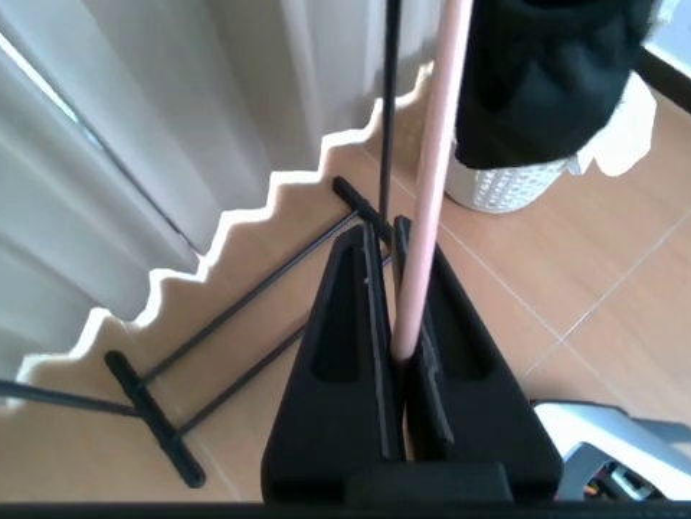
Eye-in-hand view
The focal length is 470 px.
How far away does point (193, 440) sit from the point where this was shot? Use metres.
=> 1.109
Point (3, 356) and point (632, 201): how much farther off is the second one? Use metres.
=> 0.202
Which sits in front relative to the camera, point (586, 336) or point (639, 446)?
=> point (639, 446)
Using depth, how far is point (639, 446) from point (3, 356)? Use metres.
=> 1.358
Report the depth value at point (645, 284). Use metres.
=> 1.186
How far is point (601, 254) from me, looking through this camera? Use metres.
=> 1.224
